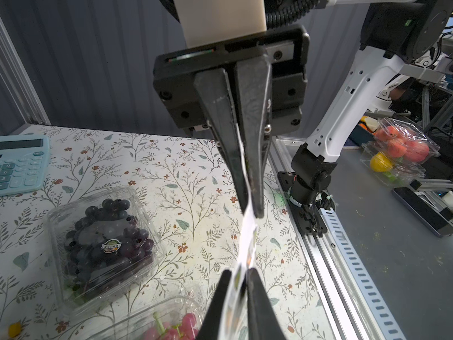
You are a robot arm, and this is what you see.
gripper approach distance the dark blueberry box seen at 104,244 (m) = 0.14
the dark blueberry box seen at 104,244 left/right of gripper = left
